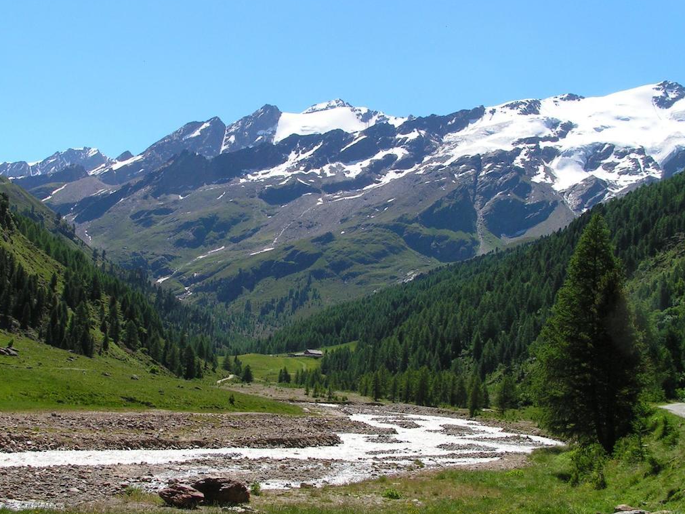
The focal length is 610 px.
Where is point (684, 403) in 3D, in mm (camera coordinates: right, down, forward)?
(40716, 17460, 73761)

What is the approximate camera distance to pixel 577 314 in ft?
142

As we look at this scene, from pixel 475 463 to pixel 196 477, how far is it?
27.8 meters

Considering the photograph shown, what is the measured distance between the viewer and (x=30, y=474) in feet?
124

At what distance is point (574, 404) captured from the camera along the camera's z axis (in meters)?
43.4

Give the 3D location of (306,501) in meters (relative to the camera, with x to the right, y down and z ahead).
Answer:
(-2.10, 14.19, 35.46)

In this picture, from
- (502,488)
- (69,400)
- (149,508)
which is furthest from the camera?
(69,400)

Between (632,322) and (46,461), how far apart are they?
42.5m

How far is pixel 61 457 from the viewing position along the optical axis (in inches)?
1797

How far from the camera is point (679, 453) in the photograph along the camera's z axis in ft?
110

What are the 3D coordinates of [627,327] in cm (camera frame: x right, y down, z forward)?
(1931, 475, 4182)

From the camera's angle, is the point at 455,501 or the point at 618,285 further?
the point at 618,285

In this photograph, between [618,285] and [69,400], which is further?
[69,400]

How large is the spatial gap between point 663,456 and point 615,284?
39.7ft

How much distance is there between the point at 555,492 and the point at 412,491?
885 centimetres

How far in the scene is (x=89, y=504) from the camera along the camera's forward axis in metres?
31.6

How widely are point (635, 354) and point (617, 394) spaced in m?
2.98

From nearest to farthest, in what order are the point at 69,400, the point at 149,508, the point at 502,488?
the point at 149,508, the point at 502,488, the point at 69,400

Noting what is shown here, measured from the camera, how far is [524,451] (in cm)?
6888

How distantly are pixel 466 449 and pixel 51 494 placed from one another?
162 ft

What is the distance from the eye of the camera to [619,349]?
42103 millimetres

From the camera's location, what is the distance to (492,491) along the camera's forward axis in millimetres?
39498
